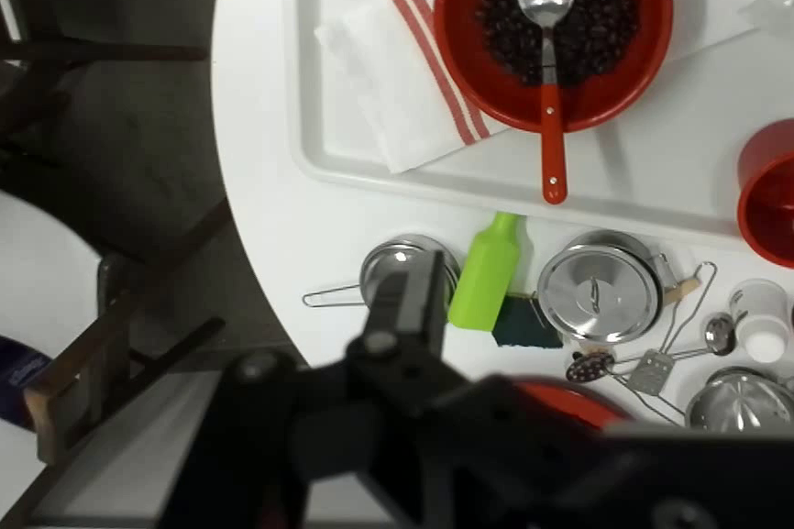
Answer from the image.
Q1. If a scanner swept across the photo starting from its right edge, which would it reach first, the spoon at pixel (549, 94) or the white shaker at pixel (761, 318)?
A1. the white shaker

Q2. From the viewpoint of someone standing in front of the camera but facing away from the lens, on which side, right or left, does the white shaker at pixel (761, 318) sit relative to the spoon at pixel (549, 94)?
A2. right

